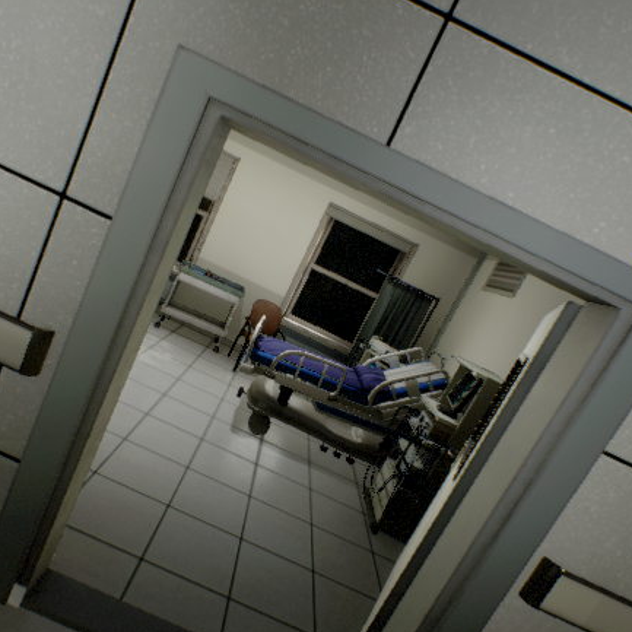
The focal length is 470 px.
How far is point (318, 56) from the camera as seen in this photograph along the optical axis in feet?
4.95

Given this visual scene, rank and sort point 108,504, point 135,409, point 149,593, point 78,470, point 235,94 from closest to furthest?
point 235,94 < point 78,470 < point 149,593 < point 108,504 < point 135,409

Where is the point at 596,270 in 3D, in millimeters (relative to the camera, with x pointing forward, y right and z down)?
(1610, 897, -141)

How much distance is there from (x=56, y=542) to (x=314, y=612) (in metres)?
1.47

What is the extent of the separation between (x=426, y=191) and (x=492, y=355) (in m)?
3.76

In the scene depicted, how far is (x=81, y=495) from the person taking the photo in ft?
8.23

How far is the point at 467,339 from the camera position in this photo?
18.6 ft

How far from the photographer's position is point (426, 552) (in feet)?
6.84

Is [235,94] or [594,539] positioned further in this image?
[594,539]

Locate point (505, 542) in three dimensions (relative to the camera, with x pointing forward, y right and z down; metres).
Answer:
(1.75, 0.69, 0.84)

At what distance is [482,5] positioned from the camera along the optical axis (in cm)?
151

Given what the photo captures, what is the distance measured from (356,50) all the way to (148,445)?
9.44ft

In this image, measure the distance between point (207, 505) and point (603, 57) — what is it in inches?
117

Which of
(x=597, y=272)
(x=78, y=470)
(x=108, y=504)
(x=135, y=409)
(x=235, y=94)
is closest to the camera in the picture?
(x=235, y=94)

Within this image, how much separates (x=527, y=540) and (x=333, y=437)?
2.76m

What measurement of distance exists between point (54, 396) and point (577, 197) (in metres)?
1.91

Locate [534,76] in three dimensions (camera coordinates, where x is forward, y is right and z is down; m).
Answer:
(1.54, 0.67, -0.73)

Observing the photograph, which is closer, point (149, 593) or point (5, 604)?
point (5, 604)

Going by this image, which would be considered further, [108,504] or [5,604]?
[108,504]

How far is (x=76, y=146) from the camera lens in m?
1.52

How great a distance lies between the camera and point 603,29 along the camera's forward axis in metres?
1.53

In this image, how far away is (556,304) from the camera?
431 cm

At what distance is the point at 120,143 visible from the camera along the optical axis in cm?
152
